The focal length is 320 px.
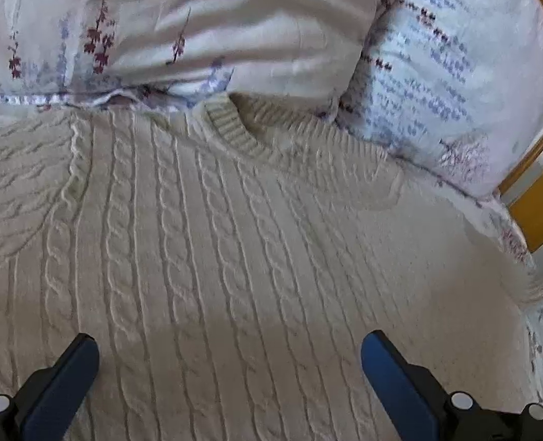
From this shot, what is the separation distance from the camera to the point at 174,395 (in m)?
0.11

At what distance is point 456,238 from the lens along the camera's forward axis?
0.32 meters

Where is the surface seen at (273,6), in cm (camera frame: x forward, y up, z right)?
(19.9, 16.1, 0.7)

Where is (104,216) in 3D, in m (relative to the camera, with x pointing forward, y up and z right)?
(0.148, 0.003, -0.086)

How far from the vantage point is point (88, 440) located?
7.9 centimetres

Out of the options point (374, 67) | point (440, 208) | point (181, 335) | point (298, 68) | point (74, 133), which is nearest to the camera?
point (181, 335)

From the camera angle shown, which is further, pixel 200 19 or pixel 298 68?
pixel 298 68

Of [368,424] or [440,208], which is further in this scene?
[440,208]

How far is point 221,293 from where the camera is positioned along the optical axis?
15.0 cm

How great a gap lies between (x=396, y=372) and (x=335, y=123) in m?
0.28

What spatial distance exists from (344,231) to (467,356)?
0.486 feet

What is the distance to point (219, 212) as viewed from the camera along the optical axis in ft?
0.61

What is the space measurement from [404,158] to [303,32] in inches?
9.40

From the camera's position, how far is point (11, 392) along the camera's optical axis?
73 millimetres

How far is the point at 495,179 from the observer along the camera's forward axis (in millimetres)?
429

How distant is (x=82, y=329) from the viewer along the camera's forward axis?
107 millimetres

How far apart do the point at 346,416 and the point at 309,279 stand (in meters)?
0.08

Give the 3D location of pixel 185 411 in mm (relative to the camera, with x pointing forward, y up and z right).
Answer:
(105, -75, -33)

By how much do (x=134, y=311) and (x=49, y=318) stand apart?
3.8 centimetres

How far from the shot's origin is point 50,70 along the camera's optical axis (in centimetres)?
16.4

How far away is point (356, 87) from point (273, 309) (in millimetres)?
271

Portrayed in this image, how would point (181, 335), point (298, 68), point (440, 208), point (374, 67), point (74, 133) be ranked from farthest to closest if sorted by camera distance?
point (440, 208)
point (374, 67)
point (298, 68)
point (74, 133)
point (181, 335)

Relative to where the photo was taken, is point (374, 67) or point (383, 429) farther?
point (374, 67)
